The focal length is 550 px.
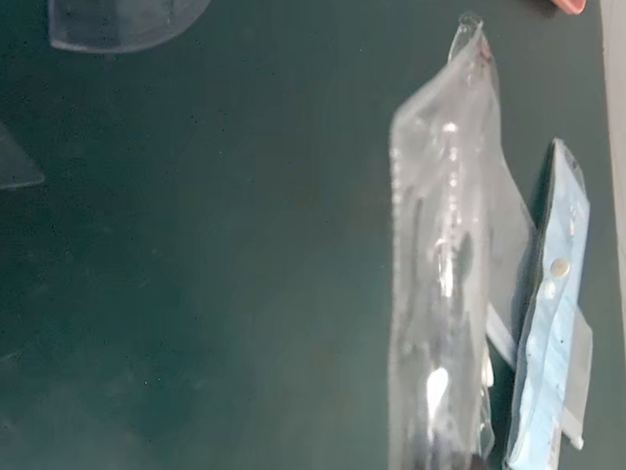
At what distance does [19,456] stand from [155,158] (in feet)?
0.213

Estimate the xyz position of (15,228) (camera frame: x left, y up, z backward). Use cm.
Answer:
(5.8, 0.2, -12.7)

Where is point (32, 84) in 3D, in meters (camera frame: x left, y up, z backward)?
(0.056, 0.030, -0.127)

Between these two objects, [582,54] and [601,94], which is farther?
[601,94]

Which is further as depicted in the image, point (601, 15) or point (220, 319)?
point (601, 15)

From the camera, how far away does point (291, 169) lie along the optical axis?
0.181m

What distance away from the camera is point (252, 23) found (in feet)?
0.554

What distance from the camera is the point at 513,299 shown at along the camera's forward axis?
1.025 feet

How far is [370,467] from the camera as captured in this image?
21.3cm

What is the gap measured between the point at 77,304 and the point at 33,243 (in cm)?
1.6

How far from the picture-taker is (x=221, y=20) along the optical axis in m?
0.160

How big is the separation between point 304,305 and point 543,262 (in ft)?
0.695

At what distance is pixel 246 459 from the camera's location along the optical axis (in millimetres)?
171

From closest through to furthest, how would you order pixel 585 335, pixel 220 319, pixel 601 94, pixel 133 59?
pixel 133 59, pixel 220 319, pixel 585 335, pixel 601 94

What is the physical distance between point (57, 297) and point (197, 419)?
0.048 metres

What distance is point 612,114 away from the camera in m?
0.541

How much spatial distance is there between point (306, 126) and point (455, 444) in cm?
12.2

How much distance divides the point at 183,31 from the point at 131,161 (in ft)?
0.118

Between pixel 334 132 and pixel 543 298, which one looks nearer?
pixel 334 132

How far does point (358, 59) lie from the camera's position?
0.205 meters

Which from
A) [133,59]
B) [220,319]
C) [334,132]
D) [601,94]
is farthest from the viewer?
[601,94]

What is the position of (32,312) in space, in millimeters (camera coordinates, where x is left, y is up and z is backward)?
(55, -14, -129)

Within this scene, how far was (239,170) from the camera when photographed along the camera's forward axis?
16.6 centimetres
